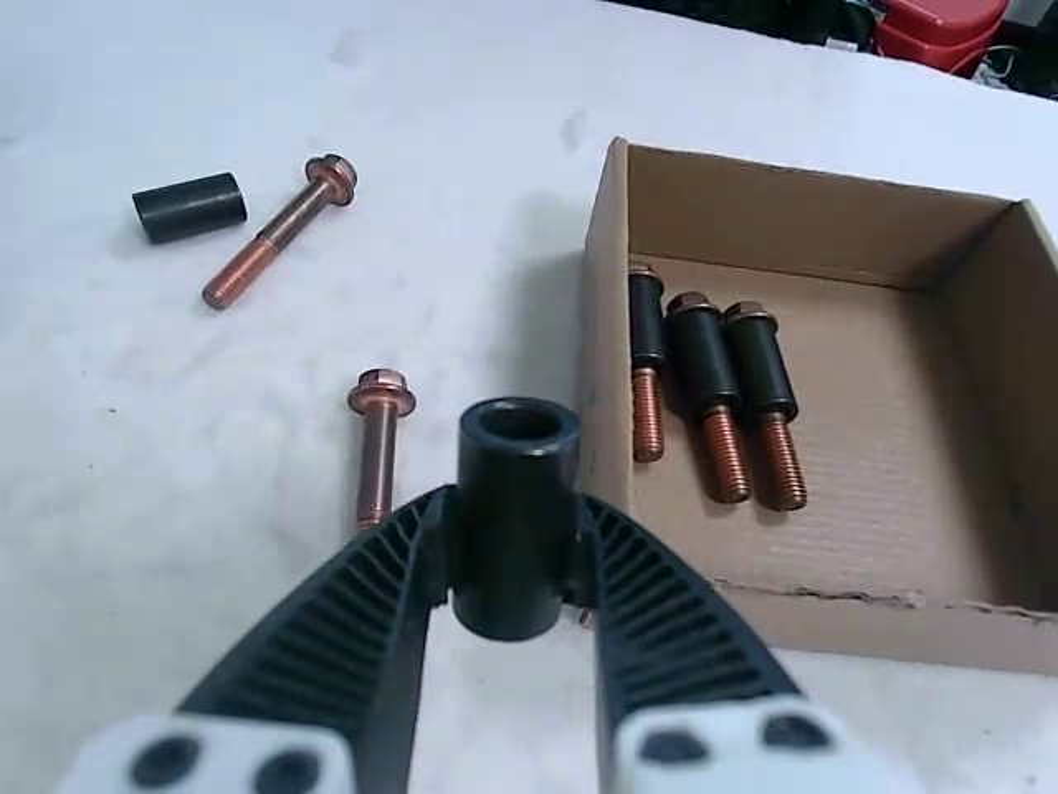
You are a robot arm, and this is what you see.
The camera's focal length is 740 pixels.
the upright black sleeve located at (516, 505) grip opening: 2.1 centimetres
the upright black sleeve located at (516, 505) actual length: 4.3 centimetres
further back: the cardboard box or the upright black sleeve located at (516, 505): The cardboard box
the loose black sleeve located at (190, 205) compared to the copper bolt, nearer: The copper bolt
the loose black sleeve located at (190, 205)–the cardboard box located at (926, 455) distance: 29.7 centimetres
